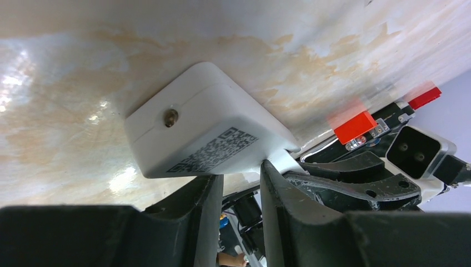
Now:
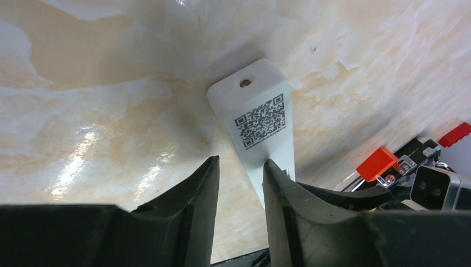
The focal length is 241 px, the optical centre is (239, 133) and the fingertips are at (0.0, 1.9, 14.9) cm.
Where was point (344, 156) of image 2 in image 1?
[329, 120]
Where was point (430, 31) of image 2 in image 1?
out of view
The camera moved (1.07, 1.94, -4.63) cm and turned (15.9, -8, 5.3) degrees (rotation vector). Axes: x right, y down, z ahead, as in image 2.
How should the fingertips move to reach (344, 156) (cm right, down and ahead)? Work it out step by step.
In image 1: (329, 120)
Lens distortion: small
Corrected for the turn = (329, 120) rotated by (-15.9, 8, -5.3) degrees = (374, 178)
Disparity in x = 374 − 344 = 30 px
Pixels from centre = 374 − 239 = 135 px
Depth = (focal length × move right − pixels from centre × move ahead) / disparity = (241 × 1.07 − 135 × (-4.63)) / 30 = (257.87 − (-625.05)) / 30 = 882.92 / 30 = 29.4 cm
Right of the camera = (x − centre x) × depth / focal length = (344 − 239) × 29.4 / 241 = 12.8 cm
Down from the camera = (y − centre y) × depth / focal length = (156 − 133) × 29.4 / 241 = 2.8 cm
From the fingertips = (right, down, depth) − fingertips = (12.8, 2.8, 29.4) − (0.0, 1.9, 14.9) = (12.8, 0.9, 14.5) cm
Between the fingers? no
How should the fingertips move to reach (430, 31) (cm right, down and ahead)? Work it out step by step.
In image 1: out of view, so can't triangulate
Depth by eye ≈ 17.6 cm
Right of the camera ≈ 14.2 cm
Down from the camera ≈ -7.6 cm
From the fingertips = (right, down, depth) − fingertips = (14.2, -7.6, 17.6) − (0.0, 1.9, 14.9) = (14.2, -9.5, 2.7) cm
Between the fingers? no
